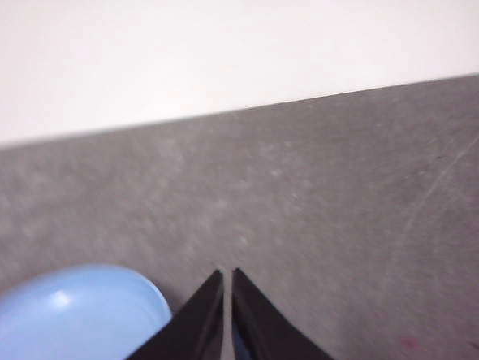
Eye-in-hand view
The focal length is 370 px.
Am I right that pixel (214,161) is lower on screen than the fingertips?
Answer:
No.
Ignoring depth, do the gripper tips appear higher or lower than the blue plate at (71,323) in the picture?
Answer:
The gripper tips are higher in the picture.
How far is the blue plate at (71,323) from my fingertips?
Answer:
My estimate: 246 millimetres.
